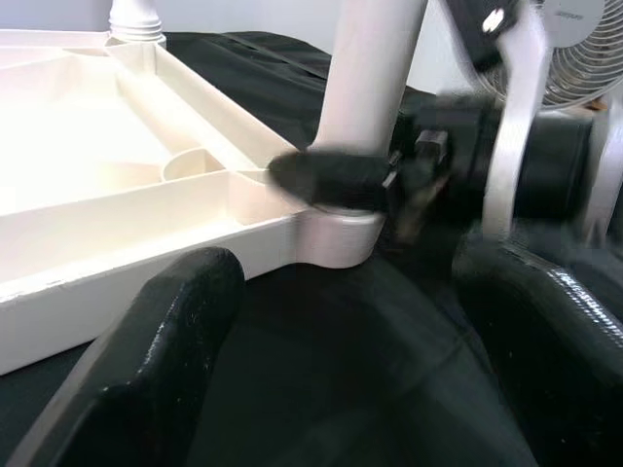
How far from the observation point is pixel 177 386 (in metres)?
0.065

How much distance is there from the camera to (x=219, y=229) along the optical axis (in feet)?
0.725

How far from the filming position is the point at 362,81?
169mm

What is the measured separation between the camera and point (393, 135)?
18.4 centimetres

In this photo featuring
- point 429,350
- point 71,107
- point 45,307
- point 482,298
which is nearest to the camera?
point 482,298

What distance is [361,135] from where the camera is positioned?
178 mm

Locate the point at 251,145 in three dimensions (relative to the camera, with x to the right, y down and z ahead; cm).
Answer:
(-4.2, -5.7, 25.7)

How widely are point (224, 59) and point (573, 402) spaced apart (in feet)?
1.865

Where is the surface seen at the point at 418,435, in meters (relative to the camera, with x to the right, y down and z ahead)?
(0.042, 0.084, 0.163)

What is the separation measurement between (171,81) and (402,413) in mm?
307

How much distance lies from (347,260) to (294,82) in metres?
0.374

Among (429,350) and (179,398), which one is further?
(429,350)

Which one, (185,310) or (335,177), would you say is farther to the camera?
(335,177)

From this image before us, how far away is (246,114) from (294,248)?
0.104 meters

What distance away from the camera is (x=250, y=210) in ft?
0.711

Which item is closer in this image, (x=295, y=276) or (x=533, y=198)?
(x=533, y=198)

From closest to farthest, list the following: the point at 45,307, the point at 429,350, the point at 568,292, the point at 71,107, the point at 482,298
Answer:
1. the point at 568,292
2. the point at 482,298
3. the point at 45,307
4. the point at 429,350
5. the point at 71,107

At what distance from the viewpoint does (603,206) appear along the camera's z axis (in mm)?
140

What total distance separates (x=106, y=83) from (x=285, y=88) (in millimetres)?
223

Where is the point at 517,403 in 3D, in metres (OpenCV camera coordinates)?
(0.038, 0.032, 0.075)

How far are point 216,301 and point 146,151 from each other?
0.241 m

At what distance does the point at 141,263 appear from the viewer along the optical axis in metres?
0.145

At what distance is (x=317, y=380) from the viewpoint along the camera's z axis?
17.8cm
